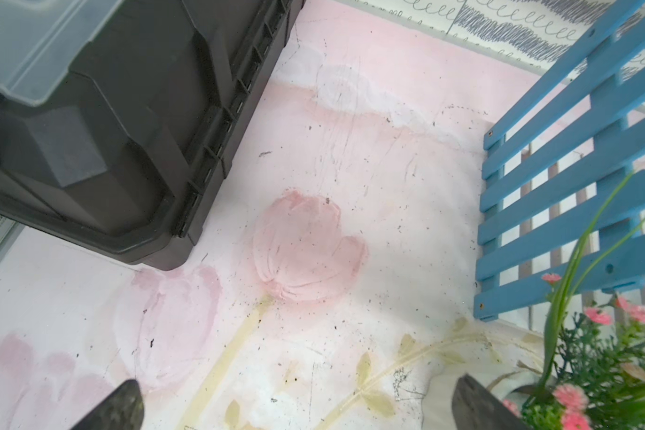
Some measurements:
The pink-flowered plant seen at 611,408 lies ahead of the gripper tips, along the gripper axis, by 0.042 metres.
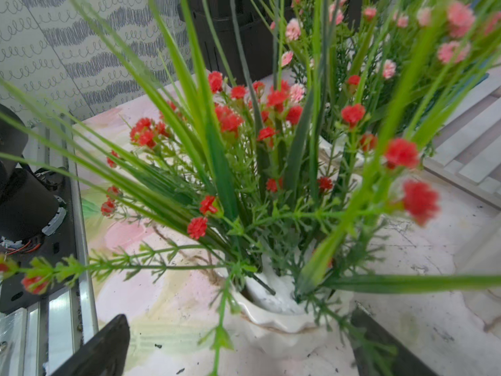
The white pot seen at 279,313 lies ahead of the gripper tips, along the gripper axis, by 0.021 metres.
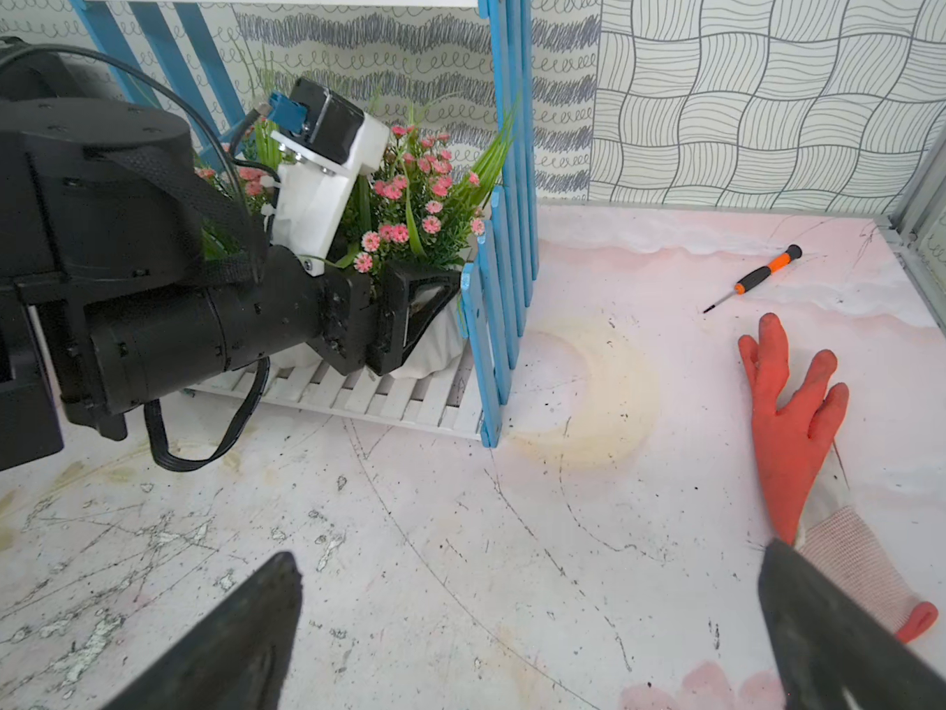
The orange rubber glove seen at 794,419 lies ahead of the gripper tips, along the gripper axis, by 0.220 metres.
